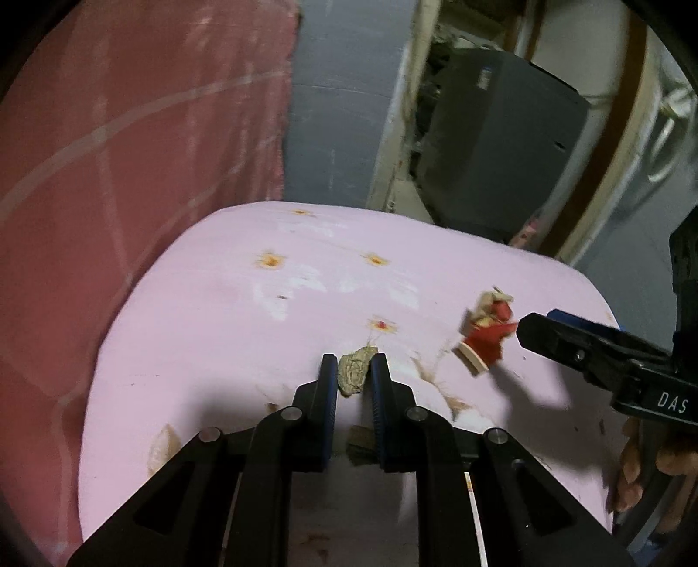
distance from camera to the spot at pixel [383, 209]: 65.0 centimetres
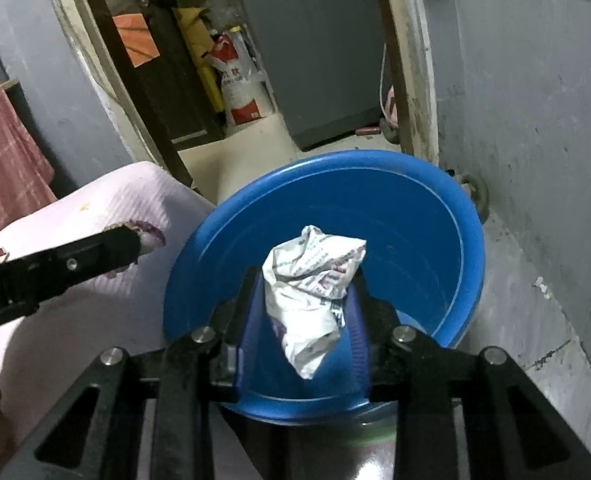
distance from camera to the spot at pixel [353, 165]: 31.3 centimetres
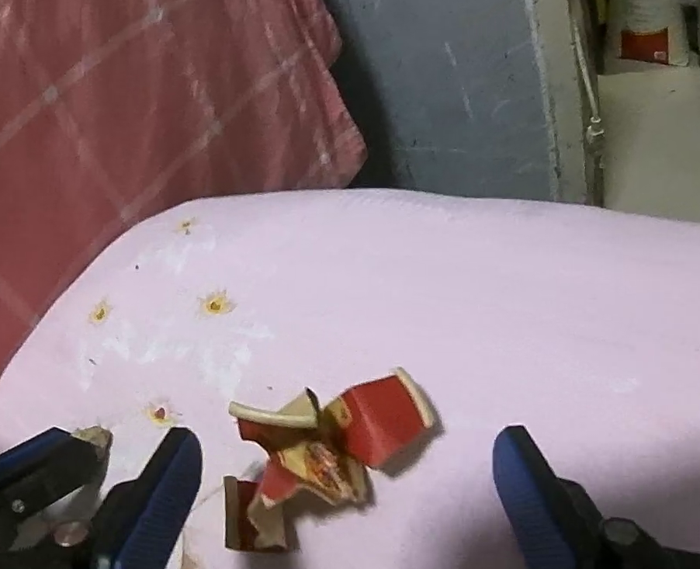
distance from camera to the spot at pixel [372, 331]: 15.7 centimetres
